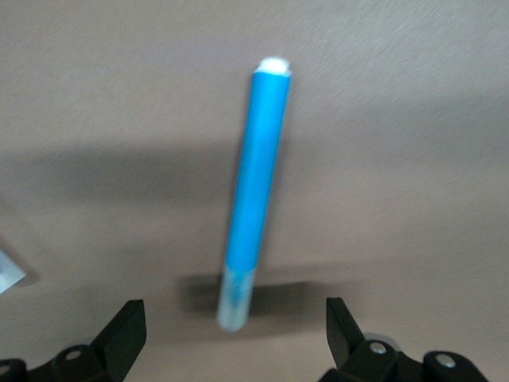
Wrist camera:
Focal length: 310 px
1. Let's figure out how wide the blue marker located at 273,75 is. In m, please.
0.015 metres.
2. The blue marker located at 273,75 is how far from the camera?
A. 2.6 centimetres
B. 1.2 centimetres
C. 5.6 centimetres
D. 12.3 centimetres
D.
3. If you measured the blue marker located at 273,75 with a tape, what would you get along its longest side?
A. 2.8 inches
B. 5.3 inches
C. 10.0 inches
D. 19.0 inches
B.
